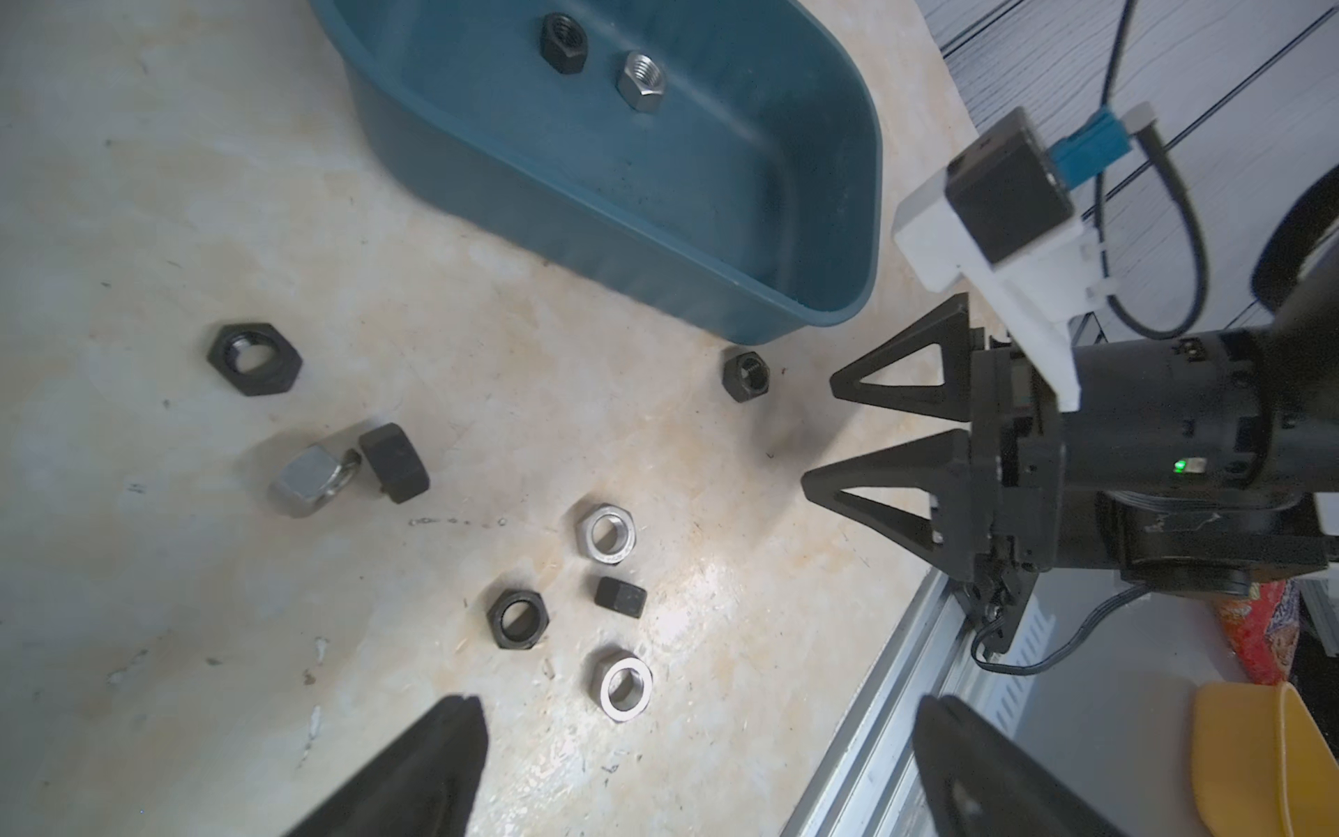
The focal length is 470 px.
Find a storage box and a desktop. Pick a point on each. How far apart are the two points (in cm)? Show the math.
Storage box: pixel (651, 239), depth ~ 17.5 cm
Desktop: pixel (181, 217), depth ~ 15.7 cm
Gap across the image ~ 15.6 cm
Depth gap = 17.5 - 15.7 = 1.8 cm
Straight-line distance = sqrt(gap across the image**2 + depth gap**2) = sqrt(15.6**2 + 1.8**2) = 15.7 cm
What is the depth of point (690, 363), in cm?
25.1
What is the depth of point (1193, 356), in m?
0.161
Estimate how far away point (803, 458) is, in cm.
28.2
